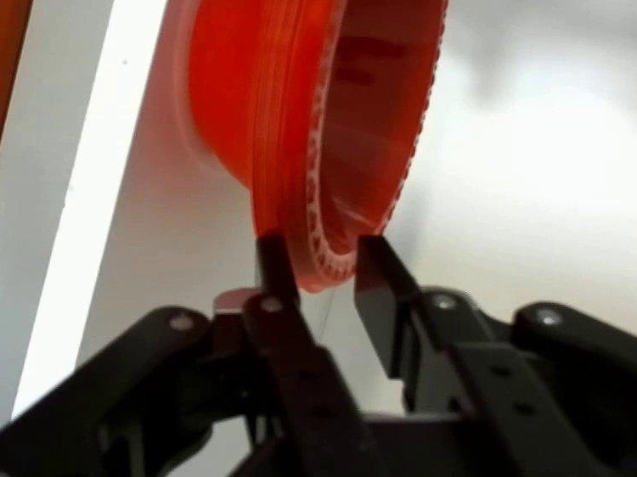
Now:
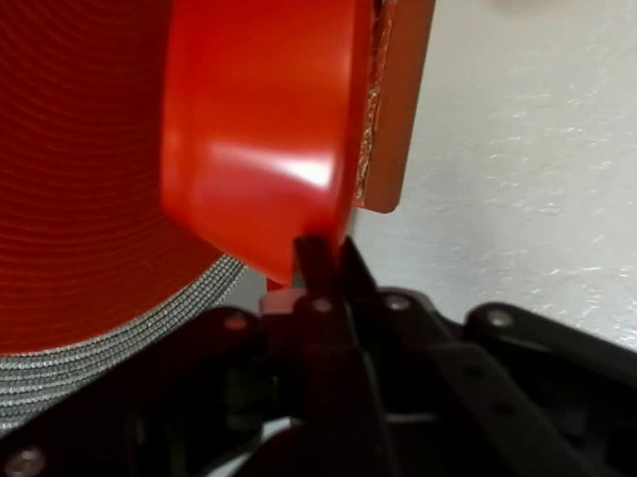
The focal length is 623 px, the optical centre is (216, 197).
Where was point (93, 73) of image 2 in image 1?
out of view
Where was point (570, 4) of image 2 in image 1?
[91, 72]
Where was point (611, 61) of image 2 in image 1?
hidden
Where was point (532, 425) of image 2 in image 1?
on the gripper
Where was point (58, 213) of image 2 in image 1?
out of view
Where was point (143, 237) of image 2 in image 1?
out of view
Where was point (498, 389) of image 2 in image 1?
on the gripper
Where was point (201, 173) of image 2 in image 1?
out of view
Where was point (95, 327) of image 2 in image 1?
out of view
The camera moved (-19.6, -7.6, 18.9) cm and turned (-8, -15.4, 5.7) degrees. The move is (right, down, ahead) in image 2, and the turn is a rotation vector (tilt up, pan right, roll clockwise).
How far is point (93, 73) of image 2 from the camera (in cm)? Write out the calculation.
Same point in image 1: out of view, so can't triangulate
Estimated depth ~ 25.5 cm
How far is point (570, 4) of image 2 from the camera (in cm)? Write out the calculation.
Same point in image 1: (91, 72)
Lens distortion: small
Corrected for the turn = (91, 72) rotated by (8, 15.4, -5.7) degrees = (242, -13)
Parallax in x = 242 - 570 = -328 px
Pixels from centre = 242 - 216 = 26 px
Depth = (focal length * move right - pixels from centre * move ahead) / parallax = (623 * (-19.6) - 26 * 18.9) / (-328) = (-12210.8 - 491.4) / (-328) = -12702.2 / (-328) = 38.7 cm
